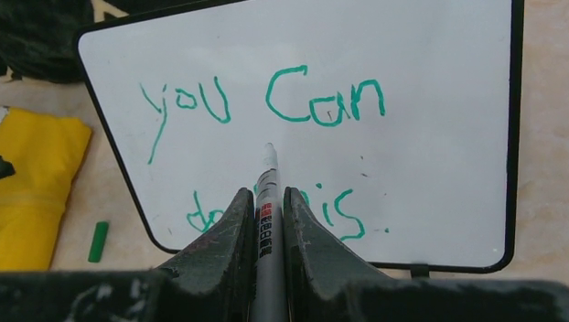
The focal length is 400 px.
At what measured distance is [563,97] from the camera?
1.145ft

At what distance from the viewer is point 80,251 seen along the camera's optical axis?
42.9cm

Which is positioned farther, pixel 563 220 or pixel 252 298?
pixel 563 220

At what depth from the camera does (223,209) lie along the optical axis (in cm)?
32.5

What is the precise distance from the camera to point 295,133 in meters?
0.269

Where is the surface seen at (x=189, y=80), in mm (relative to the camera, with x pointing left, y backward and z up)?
(66, -274, 56)

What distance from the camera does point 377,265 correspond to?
11.97 inches

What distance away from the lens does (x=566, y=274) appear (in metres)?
0.291

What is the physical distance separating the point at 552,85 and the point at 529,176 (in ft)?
0.316

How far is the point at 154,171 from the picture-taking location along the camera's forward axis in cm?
32.9

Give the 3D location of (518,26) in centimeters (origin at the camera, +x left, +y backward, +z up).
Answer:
(-12.1, -20.0, 6.9)

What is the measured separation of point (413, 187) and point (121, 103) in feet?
0.737

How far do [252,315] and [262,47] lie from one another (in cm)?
18.9

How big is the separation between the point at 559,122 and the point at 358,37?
0.759 feet

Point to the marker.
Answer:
(268, 165)

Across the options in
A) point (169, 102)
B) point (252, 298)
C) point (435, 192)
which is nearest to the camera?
point (252, 298)

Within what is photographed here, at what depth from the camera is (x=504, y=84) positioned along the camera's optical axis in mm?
215

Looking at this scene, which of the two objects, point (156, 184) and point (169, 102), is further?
point (156, 184)
